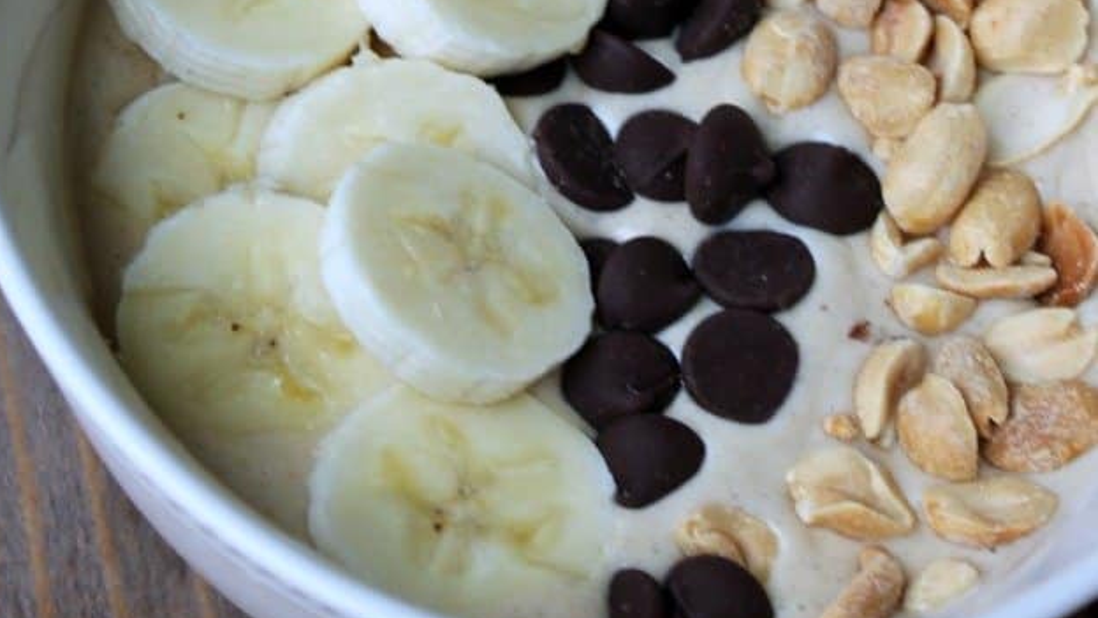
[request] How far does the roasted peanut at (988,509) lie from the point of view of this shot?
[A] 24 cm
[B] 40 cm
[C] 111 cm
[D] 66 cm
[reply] [B]
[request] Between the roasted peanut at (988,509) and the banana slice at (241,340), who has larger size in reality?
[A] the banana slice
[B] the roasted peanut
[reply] [A]
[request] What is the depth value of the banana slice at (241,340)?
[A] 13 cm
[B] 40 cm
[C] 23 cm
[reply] [B]
